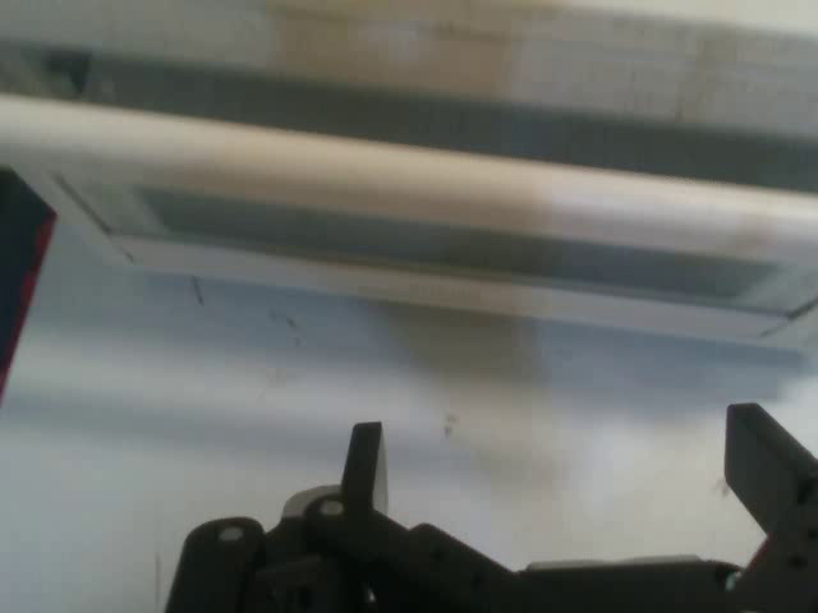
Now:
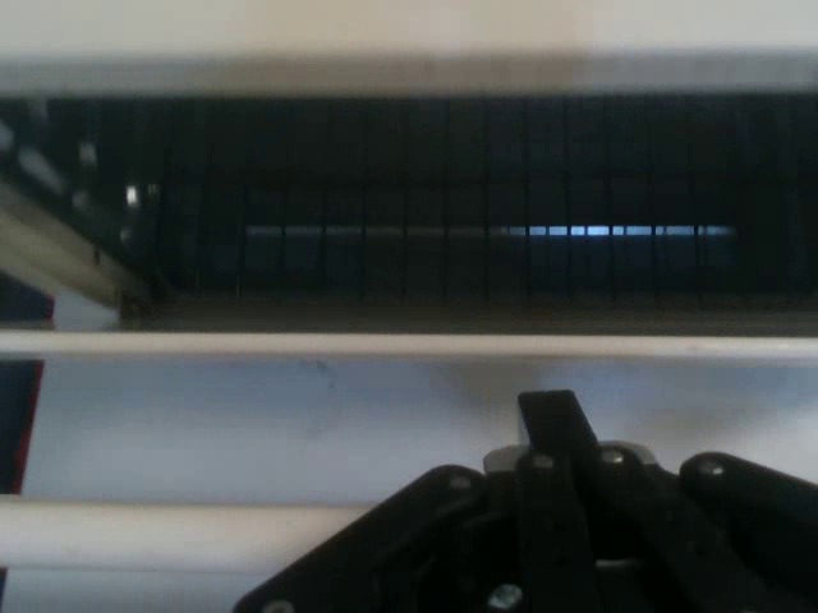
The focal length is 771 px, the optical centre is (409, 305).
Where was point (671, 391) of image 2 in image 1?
[600, 378]
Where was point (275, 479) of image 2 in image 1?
[234, 417]
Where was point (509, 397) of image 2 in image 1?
[455, 368]
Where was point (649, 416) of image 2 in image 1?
[578, 398]
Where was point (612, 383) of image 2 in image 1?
[549, 366]
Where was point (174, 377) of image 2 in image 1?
[153, 315]
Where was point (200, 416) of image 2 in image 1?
[172, 353]
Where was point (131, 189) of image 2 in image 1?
hidden
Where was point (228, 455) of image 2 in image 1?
[193, 390]
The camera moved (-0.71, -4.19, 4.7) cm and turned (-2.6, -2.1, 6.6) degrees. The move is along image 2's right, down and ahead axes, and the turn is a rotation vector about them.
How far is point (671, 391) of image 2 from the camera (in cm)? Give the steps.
Same point in image 1: (600, 378)
Lens distortion: small
Without the rotation = (600, 378) rotated by (2.6, 2.1, -6.6) degrees = (635, 319)
Shift in y = 319 - 391 = -72 px
Pixels from centre = 319 - 305 = 14 px
Depth = (focal length · move down - pixels from centre · move ahead) / shift = (771 · (-4.19) - 14 · 4.7) / (-72) = (-3230.49 - 65.8) / (-72) = -3296.29 / (-72) = 45.8 cm
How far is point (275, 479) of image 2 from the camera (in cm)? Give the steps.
Same point in image 1: (234, 417)
Lens distortion: small
Without the rotation = (234, 417) rotated by (2.6, 2.1, -6.6) degrees = (276, 398)
Shift in y = 398 - 479 = -81 px
Pixels from centre = 398 - 305 = 93 px
Depth = (focal length · move down - pixels from centre · move ahead) / shift = (771 · (-4.19) - 93 · 4.7) / (-81) = (-3230.49 - 437.1) / (-81) = -3667.59 / (-81) = 45.3 cm
